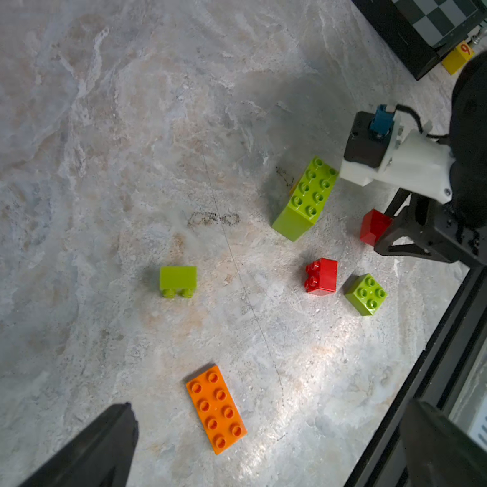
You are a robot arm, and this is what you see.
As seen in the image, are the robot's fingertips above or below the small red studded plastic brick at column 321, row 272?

Below

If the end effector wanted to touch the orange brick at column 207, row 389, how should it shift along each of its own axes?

5.5 cm to the left, 13.0 cm down, 11.5 cm forward

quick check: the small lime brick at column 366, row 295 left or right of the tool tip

Right

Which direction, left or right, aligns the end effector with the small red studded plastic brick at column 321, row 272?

Right

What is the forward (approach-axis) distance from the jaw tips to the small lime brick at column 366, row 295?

19.5 cm

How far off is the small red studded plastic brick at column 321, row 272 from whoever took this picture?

29.1 cm

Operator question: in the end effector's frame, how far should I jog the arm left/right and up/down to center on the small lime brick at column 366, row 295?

10.8 cm to the right, 8.9 cm down

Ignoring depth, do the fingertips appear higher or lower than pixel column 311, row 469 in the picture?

Higher

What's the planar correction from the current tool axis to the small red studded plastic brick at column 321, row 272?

5.6 cm to the right, 5.8 cm down

